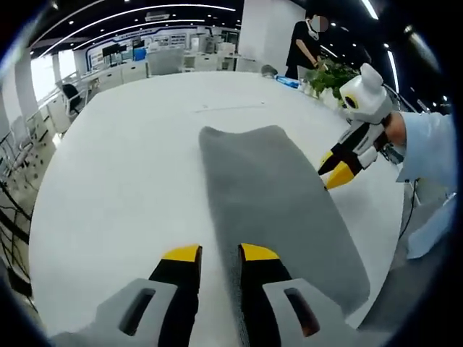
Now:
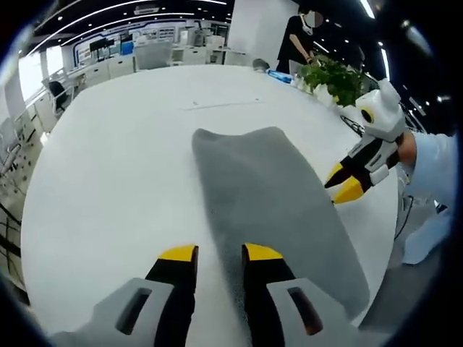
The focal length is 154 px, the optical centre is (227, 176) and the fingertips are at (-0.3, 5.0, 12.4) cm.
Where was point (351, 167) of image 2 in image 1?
[341, 153]
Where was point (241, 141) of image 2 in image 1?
[245, 138]
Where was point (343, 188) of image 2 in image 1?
[333, 173]
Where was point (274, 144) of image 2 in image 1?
[275, 141]
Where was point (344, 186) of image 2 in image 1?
[335, 171]
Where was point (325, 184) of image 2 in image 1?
[318, 172]
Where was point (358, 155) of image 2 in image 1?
[347, 141]
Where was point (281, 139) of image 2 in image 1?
[281, 136]
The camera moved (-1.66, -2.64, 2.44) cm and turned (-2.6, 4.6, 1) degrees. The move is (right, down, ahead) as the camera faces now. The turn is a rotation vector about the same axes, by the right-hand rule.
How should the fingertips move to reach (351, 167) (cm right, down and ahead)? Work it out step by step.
Match in image 1: (341, 153)
Lens distortion: too large to triangulate
Depth ≈ 18.1 cm
Right of the camera ≈ 19.4 cm
Down from the camera ≈ -1.5 cm
Offset = (right, down, depth) - fingertips = (19.4, -1.5, 18.1) - (-0.3, 5.0, 12.4) = (19.7, -6.5, 5.7) cm
Between the fingers? no
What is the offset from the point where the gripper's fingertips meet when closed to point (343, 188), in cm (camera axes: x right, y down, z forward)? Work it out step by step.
Match in image 1: (333, 173)
Lens distortion: too large to triangulate
Depth ≈ 16.7 cm
Right of the camera ≈ 16.0 cm
Down from the camera ≈ 1.6 cm
Offset = (right, down, depth) - fingertips = (16.0, 1.6, 16.7) - (-0.3, 5.0, 12.4) = (16.3, -3.4, 4.3) cm
Between the fingers? no
